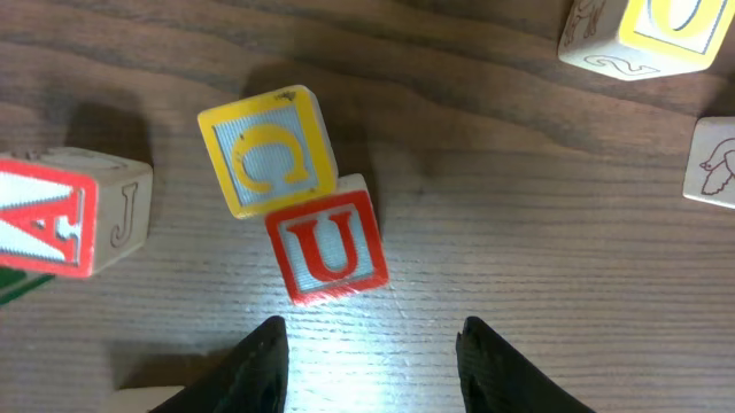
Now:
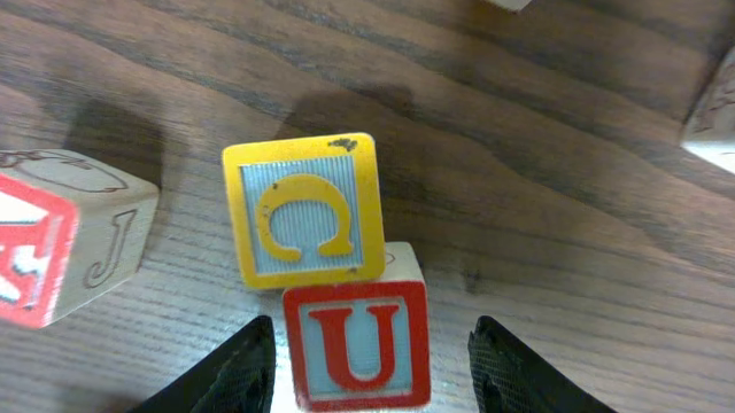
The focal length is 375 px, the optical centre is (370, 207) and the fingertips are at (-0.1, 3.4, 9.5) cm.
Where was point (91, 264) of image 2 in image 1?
[113, 227]
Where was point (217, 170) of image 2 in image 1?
[196, 142]
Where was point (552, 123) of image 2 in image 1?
[455, 58]
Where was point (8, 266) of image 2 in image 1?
[53, 234]
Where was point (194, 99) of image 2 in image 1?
[165, 88]
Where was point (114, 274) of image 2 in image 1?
[130, 238]
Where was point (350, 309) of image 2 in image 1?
[315, 220]
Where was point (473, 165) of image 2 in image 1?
[400, 103]
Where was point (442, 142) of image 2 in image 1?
[371, 89]
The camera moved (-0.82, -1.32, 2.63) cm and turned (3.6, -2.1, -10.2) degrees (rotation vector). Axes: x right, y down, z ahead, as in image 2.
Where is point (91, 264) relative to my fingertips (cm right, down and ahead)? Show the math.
Same point in image 1: (113, 227)
Lens distortion: small
Without the rotation = (113, 227) rotated by (-3.6, 2.1, 10.2) degrees = (131, 206)
Shift in y = 206 - 264 = -58 px
Pixels from centre = 206 - 207 = -1 px
Depth = (focal length * move down - pixels from centre * move ahead) / shift = (375 * (-1.32) - (-1) * 2.63) / (-58) = (-495 - (-2.63)) / (-58) = -492.37 / (-58) = 8.5 cm
Right of the camera = (x - centre x) * depth / focal length = (91 - 370) * 8.5 / 375 = -6.3 cm
Down from the camera = (y - centre y) * depth / focal length = (264 - 207) * 8.5 / 375 = 1.3 cm
Offset = (right, down, depth) - fingertips = (-6.3, 1.3, 8.5) - (-0.1, 3.4, 9.5) = (-6.2, -2.1, -1.0) cm
If I closed now, would that point be between the fingertips? no
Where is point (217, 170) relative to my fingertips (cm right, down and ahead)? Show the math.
Same point in image 1: (196, 142)
Lens distortion: small
Without the rotation = (196, 142) rotated by (-3.6, 2.1, 10.2) degrees = (226, 139)
Shift in y = 139 - 170 = -31 px
Pixels from centre = 139 - 207 = -68 px
Depth = (focal length * move down - pixels from centre * move ahead) / shift = (375 * (-1.32) - (-68) * 2.63) / (-31) = (-495 - (-178.84)) / (-31) = -316.16 / (-31) = 10.2 cm
Right of the camera = (x - centre x) * depth / focal length = (217 - 370) * 10.2 / 375 = -4.2 cm
Down from the camera = (y - centre y) * depth / focal length = (170 - 207) * 10.2 / 375 = -1.0 cm
Offset = (right, down, depth) - fingertips = (-4.2, -1.0, 10.2) - (-0.1, 3.4, 9.5) = (-4.1, -4.4, 0.7) cm
If I closed now, would that point be between the fingertips? no
